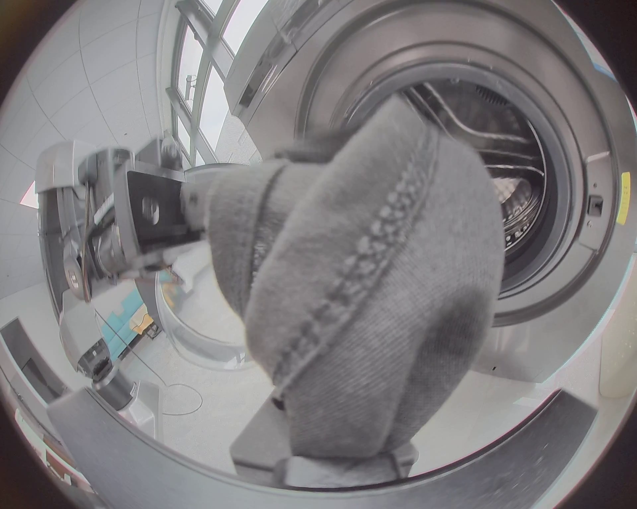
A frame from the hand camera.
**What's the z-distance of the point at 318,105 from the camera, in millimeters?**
Estimated at 182 millimeters.

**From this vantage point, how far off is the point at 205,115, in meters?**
It's about 1.418 meters away.

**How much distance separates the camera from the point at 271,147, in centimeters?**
Estimated at 28.7 centimeters.

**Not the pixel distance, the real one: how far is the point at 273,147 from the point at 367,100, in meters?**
Just about 0.195 meters.

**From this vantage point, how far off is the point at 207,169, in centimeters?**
Roughly 22.9 centimeters.

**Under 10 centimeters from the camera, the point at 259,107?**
No.

